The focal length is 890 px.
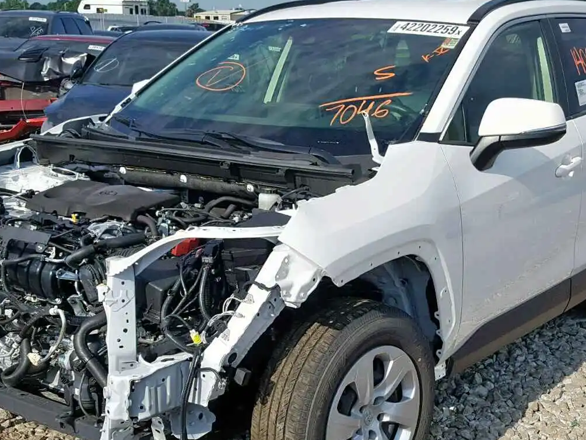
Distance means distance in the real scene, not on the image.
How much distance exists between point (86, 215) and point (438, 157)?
145cm

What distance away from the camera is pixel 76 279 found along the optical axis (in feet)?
10.8

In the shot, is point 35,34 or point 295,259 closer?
point 295,259

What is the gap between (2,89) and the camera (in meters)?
10.7

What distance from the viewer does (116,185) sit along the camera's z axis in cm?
398

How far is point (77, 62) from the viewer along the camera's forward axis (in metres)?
7.84

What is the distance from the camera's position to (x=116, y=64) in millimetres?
10147

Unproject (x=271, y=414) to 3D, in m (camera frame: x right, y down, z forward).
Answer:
(-0.08, 0.68, 3.07)

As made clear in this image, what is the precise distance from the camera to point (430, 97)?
3795mm

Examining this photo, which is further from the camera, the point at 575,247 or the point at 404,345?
the point at 575,247

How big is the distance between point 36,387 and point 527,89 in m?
2.60

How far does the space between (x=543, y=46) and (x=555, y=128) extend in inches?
41.8

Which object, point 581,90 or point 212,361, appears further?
point 581,90

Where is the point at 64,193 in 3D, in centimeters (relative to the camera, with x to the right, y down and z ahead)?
(-99, -11, 387)

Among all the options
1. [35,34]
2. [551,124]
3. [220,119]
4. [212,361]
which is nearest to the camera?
[212,361]

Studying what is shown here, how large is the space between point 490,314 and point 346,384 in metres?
1.01

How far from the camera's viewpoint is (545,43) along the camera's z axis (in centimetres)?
446

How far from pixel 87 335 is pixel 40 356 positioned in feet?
1.29

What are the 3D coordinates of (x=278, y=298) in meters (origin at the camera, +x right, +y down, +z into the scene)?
(-0.05, 0.27, 3.02)

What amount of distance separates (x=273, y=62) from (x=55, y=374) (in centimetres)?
191

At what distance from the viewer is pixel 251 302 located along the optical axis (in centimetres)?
298

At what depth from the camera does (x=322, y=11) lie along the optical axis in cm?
463

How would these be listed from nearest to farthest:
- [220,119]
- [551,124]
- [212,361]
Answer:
[212,361], [551,124], [220,119]
